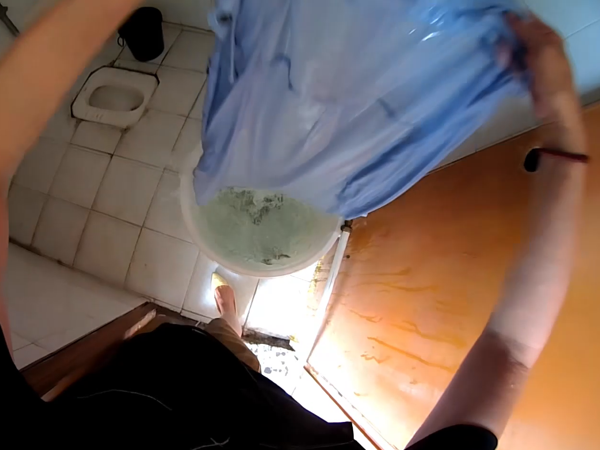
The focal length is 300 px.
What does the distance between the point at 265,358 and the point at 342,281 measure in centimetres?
54.4

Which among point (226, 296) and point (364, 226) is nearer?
point (364, 226)

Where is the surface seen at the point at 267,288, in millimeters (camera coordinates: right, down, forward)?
(-150, 294, 1341)

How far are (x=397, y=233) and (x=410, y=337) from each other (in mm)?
314

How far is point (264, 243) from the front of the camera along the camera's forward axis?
93.6 centimetres

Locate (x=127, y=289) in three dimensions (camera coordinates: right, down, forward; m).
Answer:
(-0.794, 0.288, 1.165)

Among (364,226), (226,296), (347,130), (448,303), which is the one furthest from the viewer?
(226,296)

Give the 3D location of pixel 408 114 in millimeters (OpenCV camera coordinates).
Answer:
(135, -137, 326)

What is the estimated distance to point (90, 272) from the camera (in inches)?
44.15

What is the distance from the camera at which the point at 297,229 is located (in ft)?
3.00

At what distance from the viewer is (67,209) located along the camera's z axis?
1.08 meters

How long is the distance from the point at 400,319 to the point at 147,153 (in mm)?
1285

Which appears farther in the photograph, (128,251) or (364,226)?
(128,251)

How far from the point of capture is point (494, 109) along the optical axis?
230 millimetres

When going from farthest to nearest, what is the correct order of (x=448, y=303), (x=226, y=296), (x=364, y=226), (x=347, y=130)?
(x=226, y=296), (x=364, y=226), (x=448, y=303), (x=347, y=130)

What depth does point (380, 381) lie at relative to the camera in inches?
22.13

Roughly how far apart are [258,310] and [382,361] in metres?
0.81

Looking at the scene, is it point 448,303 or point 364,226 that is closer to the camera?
point 448,303

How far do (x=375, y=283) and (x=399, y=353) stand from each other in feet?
0.80

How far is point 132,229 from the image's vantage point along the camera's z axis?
4.004 feet

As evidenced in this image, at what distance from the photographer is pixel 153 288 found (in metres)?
1.18

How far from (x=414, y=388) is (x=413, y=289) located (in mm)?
226

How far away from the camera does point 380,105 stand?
34.7 cm
